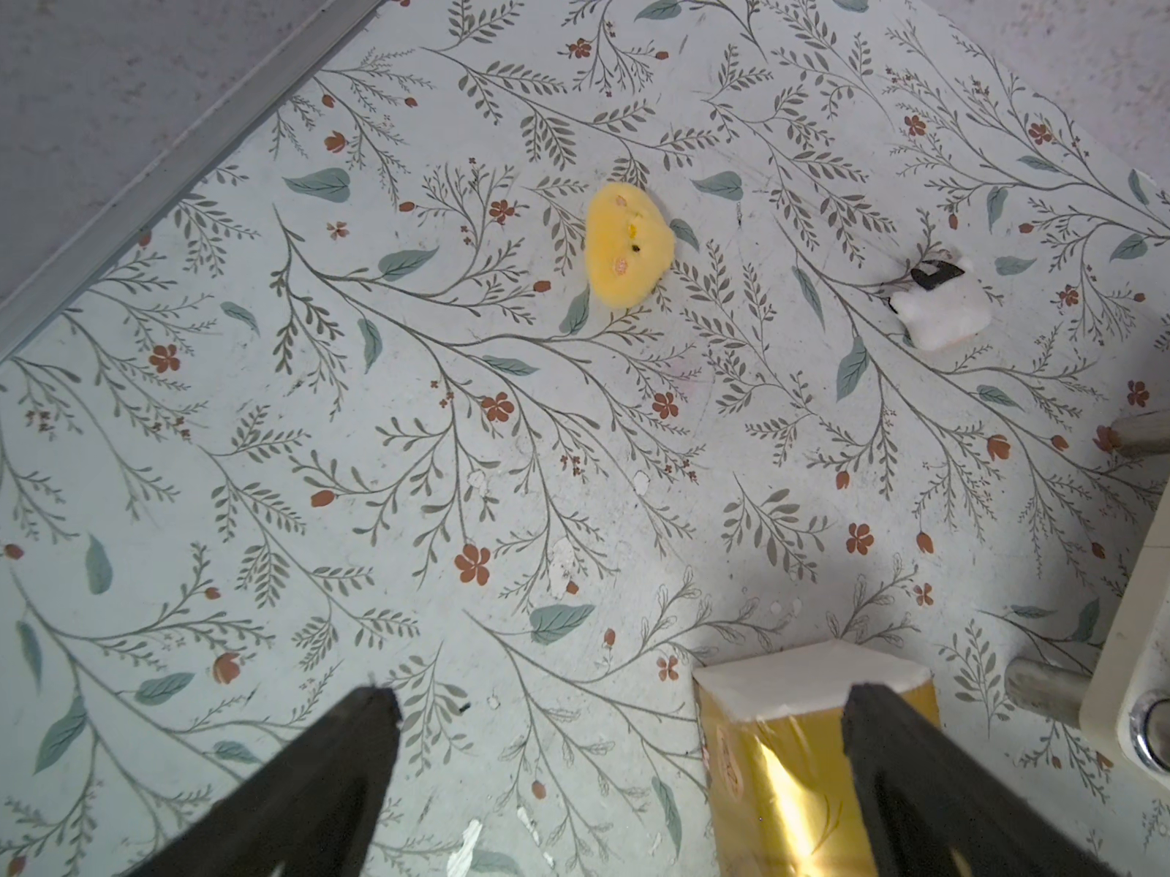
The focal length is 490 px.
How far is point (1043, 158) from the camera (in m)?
0.326
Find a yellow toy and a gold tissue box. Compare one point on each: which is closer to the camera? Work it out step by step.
Yellow toy: at (631, 239), depth ≈ 25.1 cm
Gold tissue box: at (787, 817), depth ≈ 17.2 cm
Depths: 17.2 < 25.1
Closer: gold tissue box
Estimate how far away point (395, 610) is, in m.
0.235
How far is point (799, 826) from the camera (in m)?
0.171
